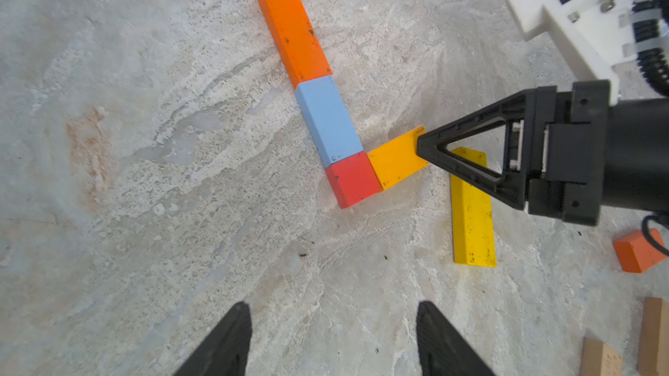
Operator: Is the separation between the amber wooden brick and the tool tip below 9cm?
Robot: no
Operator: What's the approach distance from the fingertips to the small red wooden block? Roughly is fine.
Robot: 10cm from the fingertips.
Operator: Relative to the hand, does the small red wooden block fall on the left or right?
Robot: Hmm, right.
